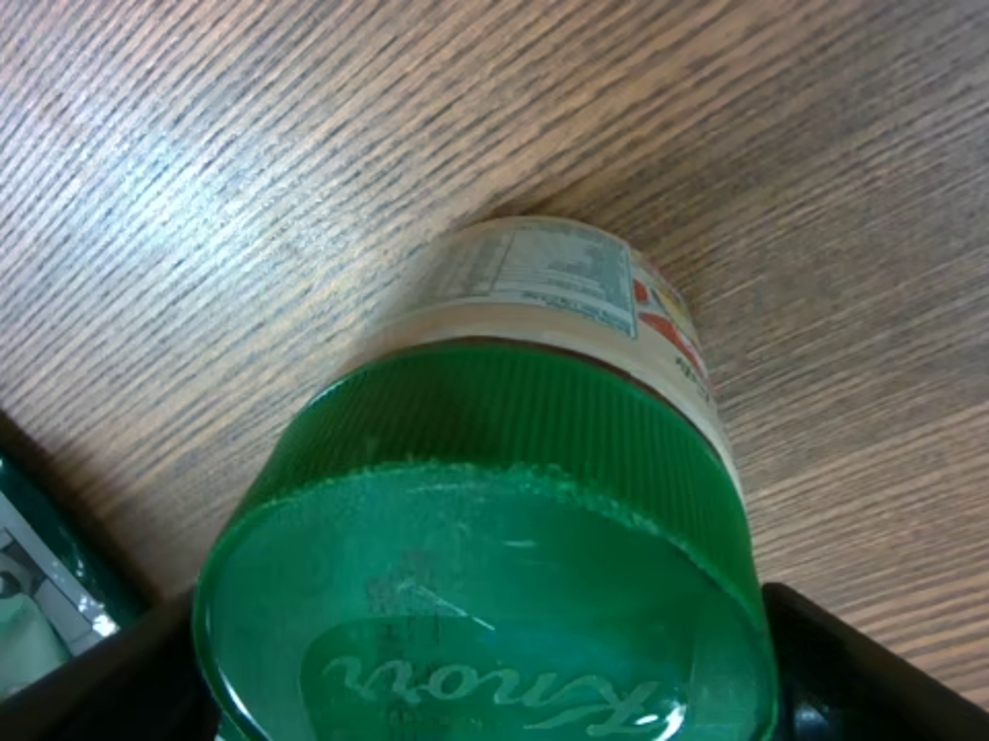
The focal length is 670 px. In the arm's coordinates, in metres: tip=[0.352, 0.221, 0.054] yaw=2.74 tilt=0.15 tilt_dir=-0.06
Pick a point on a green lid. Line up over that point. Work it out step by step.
Green lid: pixel (479, 577)
Going straight down, the gripper lands at: (534, 391)
Error right in the picture ≈ 0.002 m
Error up in the picture ≈ 0.026 m (measured in the arm's xy plane; from this camera angle, the point appears below the landing spot)
Picture right, in the arm's axes = (cos(yaw), sin(yaw)) = (cos(2.74), sin(2.74)) = (-0.920, 0.391)
Picture up, in the arm's axes = (-sin(yaw), cos(yaw)) = (-0.391, -0.920)
Move = error right × picture right + error up × picture up = 0.002 × (-0.920, 0.391) + 0.026 × (-0.391, -0.920) = (-0.012, -0.023) m
Target = tip + move = (0.352, 0.221) + (-0.012, -0.023) = (0.340, 0.198) m
Distance to move = √((-0.012)² + (-0.023)²) = 0.026 m
Lined up before moving (within 0.02 m)? 0.026 ≥ 0.02, so no
